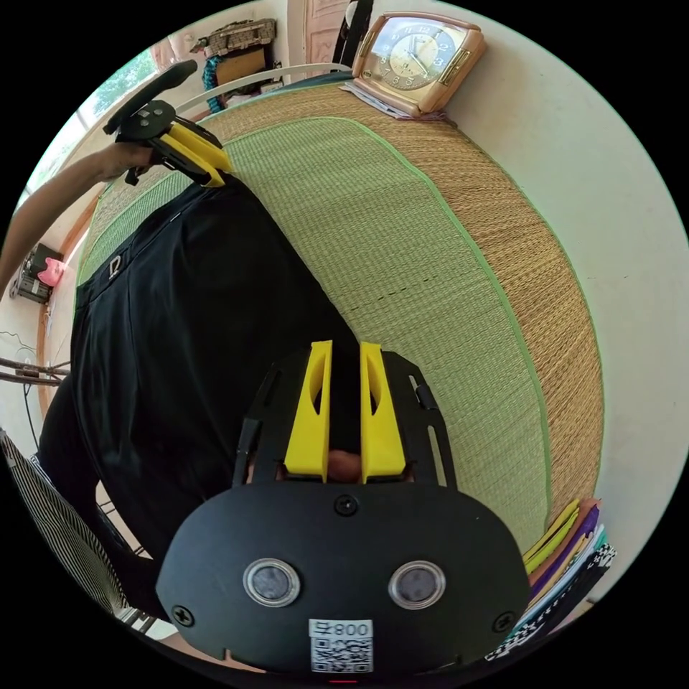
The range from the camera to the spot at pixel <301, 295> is 19 centimetres.
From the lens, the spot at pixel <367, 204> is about 20 centimetres away.
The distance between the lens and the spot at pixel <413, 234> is 20 centimetres.
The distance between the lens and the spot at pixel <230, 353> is 17 centimetres.
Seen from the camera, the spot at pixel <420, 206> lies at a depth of 21 centimetres.
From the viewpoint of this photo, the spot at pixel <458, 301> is 20 centimetres away.
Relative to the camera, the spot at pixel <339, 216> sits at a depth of 20 centimetres.
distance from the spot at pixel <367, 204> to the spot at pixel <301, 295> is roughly 14 centimetres
